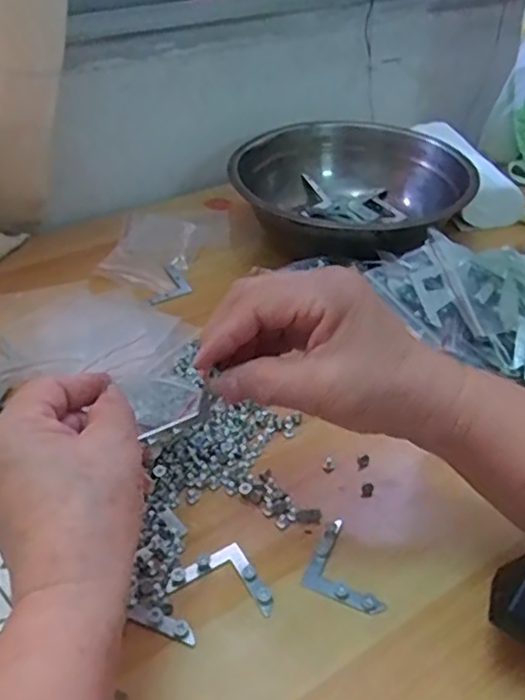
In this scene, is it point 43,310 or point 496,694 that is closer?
point 496,694

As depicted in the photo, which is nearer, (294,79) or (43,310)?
(43,310)

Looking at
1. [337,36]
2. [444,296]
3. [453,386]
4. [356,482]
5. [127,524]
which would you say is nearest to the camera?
[127,524]

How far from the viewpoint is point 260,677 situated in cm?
30.1

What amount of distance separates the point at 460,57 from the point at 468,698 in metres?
0.73

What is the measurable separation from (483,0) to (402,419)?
70.3cm

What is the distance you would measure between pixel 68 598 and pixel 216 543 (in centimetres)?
13.1

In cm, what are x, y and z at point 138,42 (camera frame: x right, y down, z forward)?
(-11.5, -28.5, 59.4)

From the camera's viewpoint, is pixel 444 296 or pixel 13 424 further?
pixel 444 296

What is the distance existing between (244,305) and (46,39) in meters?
0.34

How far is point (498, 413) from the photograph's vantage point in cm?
28.7

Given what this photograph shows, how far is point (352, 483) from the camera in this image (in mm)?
384

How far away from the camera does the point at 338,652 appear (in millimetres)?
311

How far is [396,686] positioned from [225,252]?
380 mm

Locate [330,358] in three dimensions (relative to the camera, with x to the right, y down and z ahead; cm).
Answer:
(2.9, 0.3, 28.2)

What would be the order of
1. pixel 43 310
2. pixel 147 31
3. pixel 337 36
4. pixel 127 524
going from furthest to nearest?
pixel 337 36
pixel 147 31
pixel 43 310
pixel 127 524

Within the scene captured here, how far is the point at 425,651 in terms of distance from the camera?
31.0 cm

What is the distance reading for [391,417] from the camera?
0.29 m

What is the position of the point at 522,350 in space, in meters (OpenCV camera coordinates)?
(0.177, 0.000, 0.442)

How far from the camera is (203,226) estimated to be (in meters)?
0.67

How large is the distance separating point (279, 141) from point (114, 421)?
1.390 feet

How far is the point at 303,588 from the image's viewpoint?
1.091 ft

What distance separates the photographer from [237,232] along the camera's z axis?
0.59 metres
